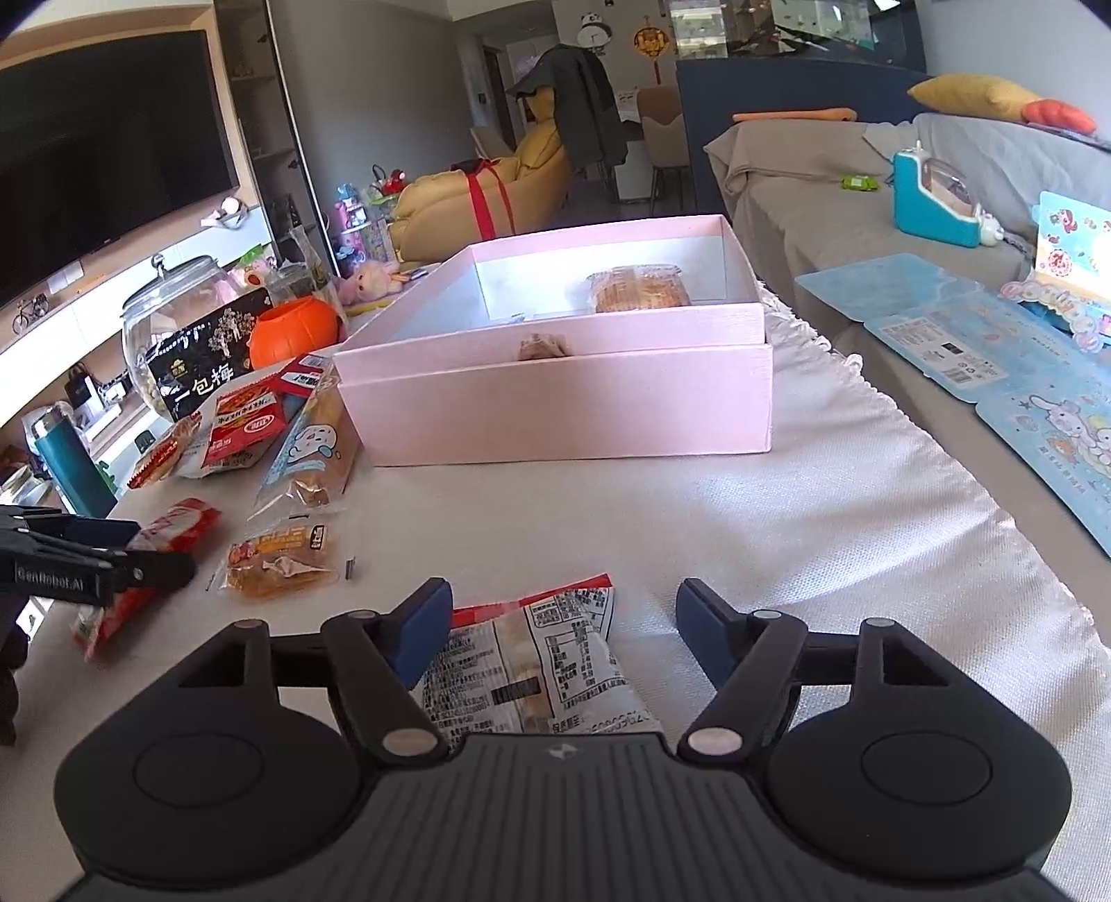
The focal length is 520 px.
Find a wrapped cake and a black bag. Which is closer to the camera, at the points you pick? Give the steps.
Wrapped cake: pixel (639, 288), depth ≈ 29.9 cm
Black bag: pixel (208, 361), depth ≈ 68.3 cm
Depths: 29.9 < 68.3
Closer to the camera: wrapped cake
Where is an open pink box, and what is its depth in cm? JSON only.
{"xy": [555, 403], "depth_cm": 21.9}
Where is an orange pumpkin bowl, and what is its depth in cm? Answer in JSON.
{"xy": [291, 333], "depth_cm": 63.6}
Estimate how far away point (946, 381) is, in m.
0.376
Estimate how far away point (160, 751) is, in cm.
4.2
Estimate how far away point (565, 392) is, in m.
0.215
